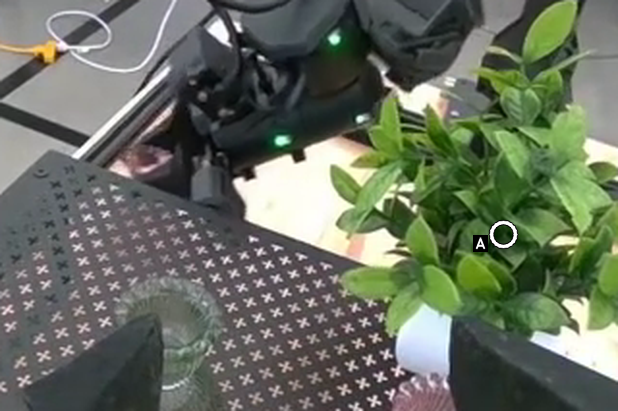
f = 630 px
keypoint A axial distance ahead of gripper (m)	0.134
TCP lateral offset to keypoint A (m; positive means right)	+0.087
